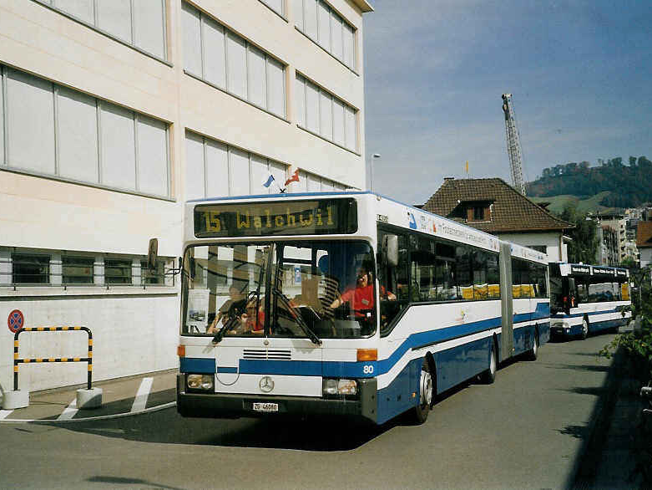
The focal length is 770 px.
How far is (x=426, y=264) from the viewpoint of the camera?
10838 millimetres

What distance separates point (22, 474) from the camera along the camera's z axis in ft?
25.3

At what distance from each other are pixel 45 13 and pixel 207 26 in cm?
719

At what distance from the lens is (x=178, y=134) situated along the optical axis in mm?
20514

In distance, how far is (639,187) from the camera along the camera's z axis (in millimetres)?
14256

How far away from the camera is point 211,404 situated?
8651 millimetres

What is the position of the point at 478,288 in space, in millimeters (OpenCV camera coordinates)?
(2836, 798, 14261)

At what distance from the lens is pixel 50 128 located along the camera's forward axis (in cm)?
1617

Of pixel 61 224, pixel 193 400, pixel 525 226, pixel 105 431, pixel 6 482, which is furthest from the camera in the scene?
pixel 525 226

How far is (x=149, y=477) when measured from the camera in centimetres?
735

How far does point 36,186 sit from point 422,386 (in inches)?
370

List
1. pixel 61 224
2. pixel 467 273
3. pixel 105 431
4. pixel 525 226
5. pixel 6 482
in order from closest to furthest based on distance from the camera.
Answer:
pixel 6 482 → pixel 105 431 → pixel 467 273 → pixel 61 224 → pixel 525 226

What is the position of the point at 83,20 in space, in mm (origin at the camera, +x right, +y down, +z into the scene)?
(-5441, -5020, 17051)

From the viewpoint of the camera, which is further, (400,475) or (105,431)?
(105,431)

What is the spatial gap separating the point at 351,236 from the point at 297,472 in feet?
8.52

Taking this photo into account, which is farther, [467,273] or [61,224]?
[61,224]

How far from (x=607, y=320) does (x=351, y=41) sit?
16587 millimetres

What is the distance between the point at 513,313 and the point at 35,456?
11.8m

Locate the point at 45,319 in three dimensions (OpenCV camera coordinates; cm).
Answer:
(-555, 148, 1504)

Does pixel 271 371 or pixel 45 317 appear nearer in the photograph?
pixel 271 371

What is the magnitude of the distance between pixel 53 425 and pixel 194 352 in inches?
142

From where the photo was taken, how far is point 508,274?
17.4 m

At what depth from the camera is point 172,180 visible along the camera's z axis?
66.5 ft
